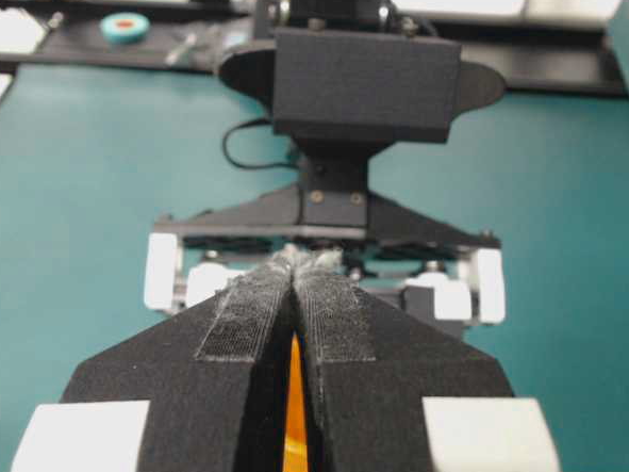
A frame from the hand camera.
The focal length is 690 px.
Input: Tell me: the spot at (189, 339) or the spot at (250, 124), which is nearer the camera?
A) the spot at (250, 124) B) the spot at (189, 339)
Output: B
Input: Need depth of the spot at (32, 470) from the camera.
A) 53 millimeters B) 14 millimeters C) 104 millimeters D) 27 millimeters
Output: A
Input: Which is closer to the camera if you compare the spot at (420, 251) and the spot at (175, 158)?
A) the spot at (420, 251) B) the spot at (175, 158)
Output: A
Input: Is the spot at (595, 342) further back in the scene than the spot at (199, 87)?
A) No B) Yes
Output: A
Input: What's the 3D distance the spot at (595, 342) to the spot at (250, 124)?
A) 524 millimeters B) 1039 millimeters C) 738 millimeters D) 373 millimeters
Output: D
